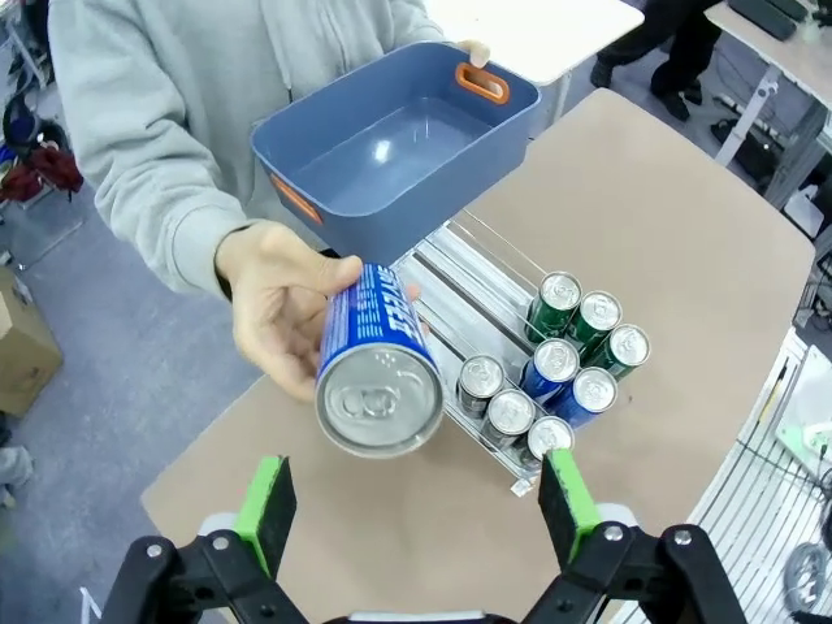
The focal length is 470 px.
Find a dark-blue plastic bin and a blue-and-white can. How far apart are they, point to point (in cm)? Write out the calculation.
Dark-blue plastic bin: at (388, 150), depth ≈ 53.4 cm
Blue-and-white can: at (553, 367), depth ≈ 50.0 cm
Offset across the image ≈ 31.4 cm
Depth offset = 53.4 − 50.0 = 3.4 cm
Straight-line distance = √(offset across the image² + depth offset²) = √(31.4² + 3.4²) = 31.6 cm
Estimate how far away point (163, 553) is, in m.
0.085
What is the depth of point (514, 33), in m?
0.981
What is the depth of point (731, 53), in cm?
237.6
